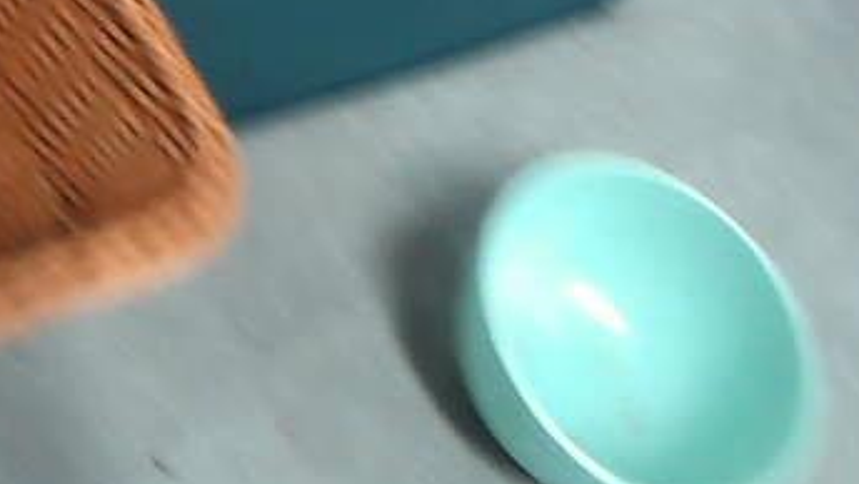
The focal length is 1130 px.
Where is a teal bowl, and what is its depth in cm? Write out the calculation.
Location: (640, 365)
Opposite edges: (466, 291), (819, 391)
Size in the image = sqrt((819 - 466)^2 + (391 - 291)^2) = 367 px
True size ≈ 12.3 cm
Depth = focal length * true size / size in the image = 1130 * 12.3 / 367 = 37.9 cm
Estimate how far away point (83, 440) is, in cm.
33.6
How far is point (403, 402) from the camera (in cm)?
38.0
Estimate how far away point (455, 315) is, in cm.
40.4
